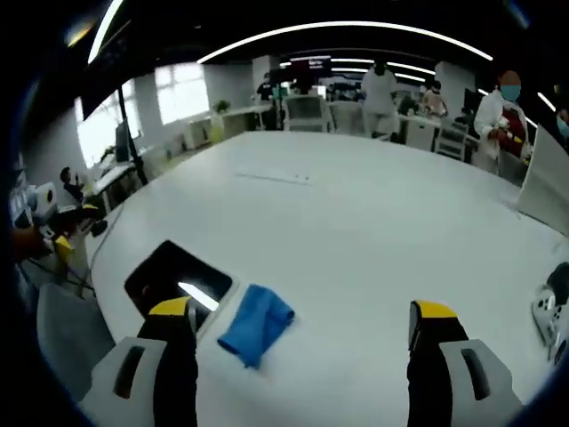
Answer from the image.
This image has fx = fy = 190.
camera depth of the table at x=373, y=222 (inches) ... 14.4
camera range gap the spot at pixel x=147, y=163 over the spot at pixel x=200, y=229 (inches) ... 113.6
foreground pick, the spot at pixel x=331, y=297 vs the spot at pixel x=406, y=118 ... spot at pixel x=331, y=297
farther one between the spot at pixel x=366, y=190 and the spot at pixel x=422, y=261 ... spot at pixel x=366, y=190
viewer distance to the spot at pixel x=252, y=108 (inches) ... 143.8
